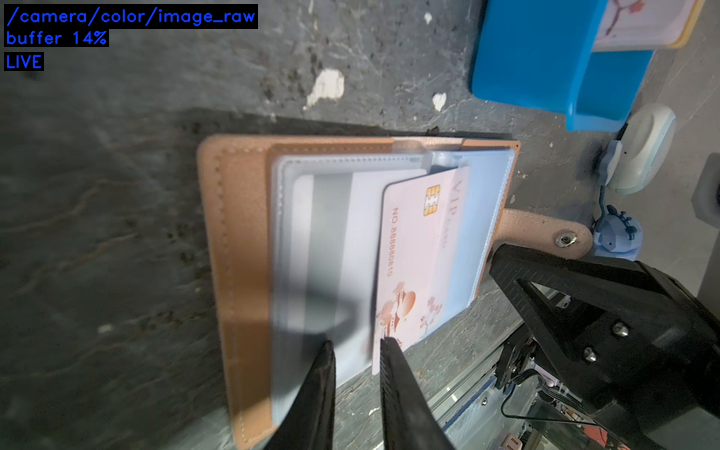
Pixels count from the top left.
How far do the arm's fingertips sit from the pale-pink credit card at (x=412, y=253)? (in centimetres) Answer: 4.5
